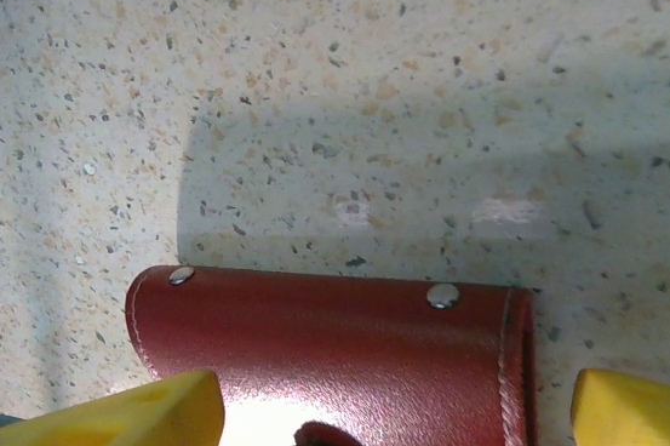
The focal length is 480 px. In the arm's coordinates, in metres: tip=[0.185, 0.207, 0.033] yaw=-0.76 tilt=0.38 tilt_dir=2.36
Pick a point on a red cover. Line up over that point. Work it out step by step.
Red cover: at (348, 376)
Going straight down, the gripper lands at: (402, 381)
Offset right in the image ≈ -0.012 m
Offset up in the image ≈ -0.003 m
Image right, in the arm's axes = (cos(yaw), sin(yaw)) = (cos(-0.76), sin(-0.76)) = (0.725, -0.689)
Image up, in the arm's axes = (-sin(yaw), cos(yaw)) = (0.689, 0.725)
Move = offset right * image right + offset up * image up = -0.012 * (0.725, -0.689) + (-0.003) * (0.689, 0.725) = (-0.011, 0.006) m
Target = tip + move = (0.185, 0.207) + (-0.011, 0.006) = (0.174, 0.213) m
Length of the move = sqrt((-0.011)^2 + 0.006^2) = 0.013 m
Lined up before moving (within 0.02 m)? 0.013 < 0.02, so yes
